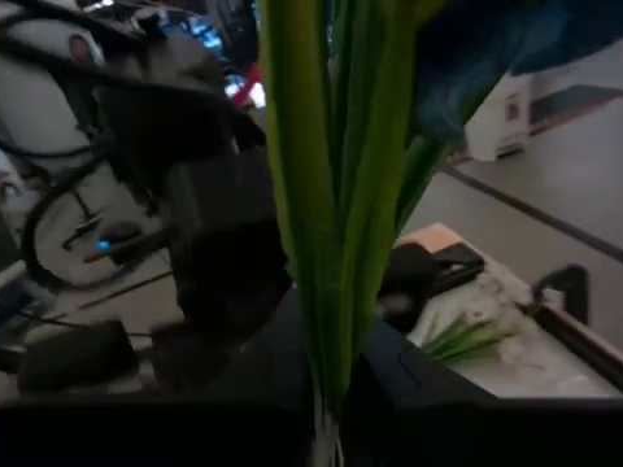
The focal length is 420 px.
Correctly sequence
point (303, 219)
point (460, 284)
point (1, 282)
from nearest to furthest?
point (303, 219), point (460, 284), point (1, 282)

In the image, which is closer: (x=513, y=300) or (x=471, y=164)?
(x=513, y=300)

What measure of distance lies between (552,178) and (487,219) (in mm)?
513

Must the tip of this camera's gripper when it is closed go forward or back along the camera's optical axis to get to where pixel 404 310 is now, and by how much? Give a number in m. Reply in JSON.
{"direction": "forward", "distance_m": 0.118}

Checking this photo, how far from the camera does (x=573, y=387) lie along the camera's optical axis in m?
0.469

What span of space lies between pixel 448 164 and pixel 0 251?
2704 millimetres

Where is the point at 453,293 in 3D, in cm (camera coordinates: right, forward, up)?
(20.8, 63.6, -8.9)

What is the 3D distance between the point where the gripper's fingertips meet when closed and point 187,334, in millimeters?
96

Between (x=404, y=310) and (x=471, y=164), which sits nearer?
(x=404, y=310)

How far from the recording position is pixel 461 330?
546mm

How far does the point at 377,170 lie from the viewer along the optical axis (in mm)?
71

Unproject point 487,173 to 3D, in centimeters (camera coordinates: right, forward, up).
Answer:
(110.1, 274.0, 38.0)

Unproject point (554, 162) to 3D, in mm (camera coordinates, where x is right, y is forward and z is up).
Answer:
(1442, 2611, 421)

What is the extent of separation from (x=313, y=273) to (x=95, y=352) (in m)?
0.144

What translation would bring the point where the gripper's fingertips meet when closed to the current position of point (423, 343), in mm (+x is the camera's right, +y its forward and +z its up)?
(143, 450, -124)

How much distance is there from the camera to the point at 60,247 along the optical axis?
3593mm

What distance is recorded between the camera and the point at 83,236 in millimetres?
3664

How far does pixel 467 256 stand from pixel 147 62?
587 mm

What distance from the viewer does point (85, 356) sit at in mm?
172

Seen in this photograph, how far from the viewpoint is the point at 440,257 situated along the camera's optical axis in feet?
2.286

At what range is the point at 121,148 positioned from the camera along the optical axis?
0.205m

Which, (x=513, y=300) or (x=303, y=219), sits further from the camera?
(x=513, y=300)

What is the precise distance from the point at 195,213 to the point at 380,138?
0.115 metres

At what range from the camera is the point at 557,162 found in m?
2.601

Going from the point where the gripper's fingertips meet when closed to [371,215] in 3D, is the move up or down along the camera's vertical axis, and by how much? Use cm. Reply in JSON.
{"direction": "up", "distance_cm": 2.2}

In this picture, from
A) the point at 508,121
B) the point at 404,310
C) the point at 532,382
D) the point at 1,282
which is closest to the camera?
the point at 404,310

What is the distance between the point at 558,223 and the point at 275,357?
92.93 inches
